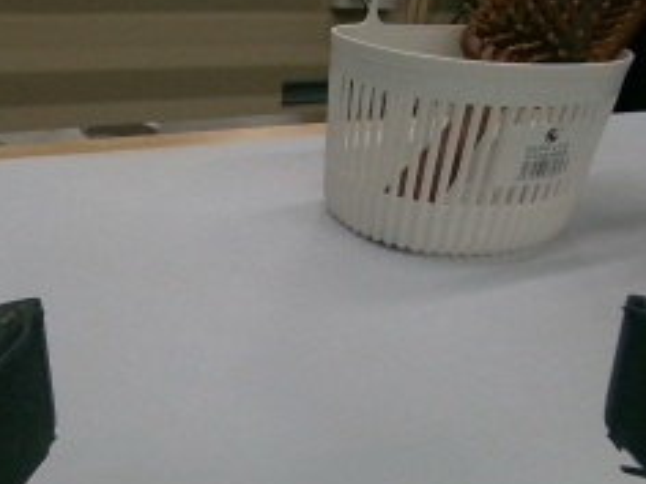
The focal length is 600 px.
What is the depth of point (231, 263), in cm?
30.3
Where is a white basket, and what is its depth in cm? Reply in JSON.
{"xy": [461, 135], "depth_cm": 28.0}
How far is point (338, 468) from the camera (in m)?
0.19
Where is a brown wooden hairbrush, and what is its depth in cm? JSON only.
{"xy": [562, 6], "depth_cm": 31.0}
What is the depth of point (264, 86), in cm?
156.8
